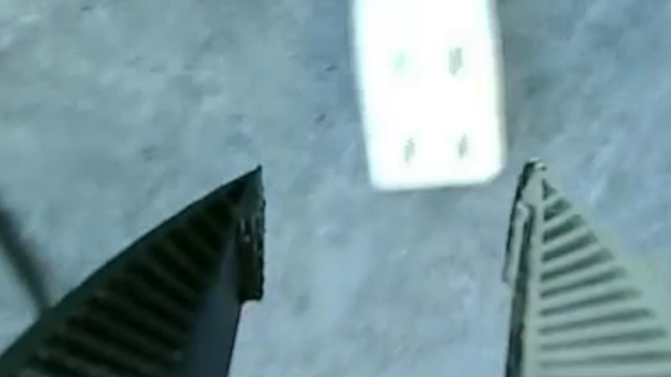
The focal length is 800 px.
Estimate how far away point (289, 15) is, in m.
0.188
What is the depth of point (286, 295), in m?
0.222
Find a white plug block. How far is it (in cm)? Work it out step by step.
Location: (425, 24)
Edge pixels: (356, 66), (500, 55)
Span in the image = sqrt((500 - 356)**2 + (66 - 55)**2) = 144 px
Real span ~ 3.2 cm
Depth = focal length * real span / span in the image = 800 * 3.2 / 144 = 17.8 cm
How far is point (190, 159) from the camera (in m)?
0.206
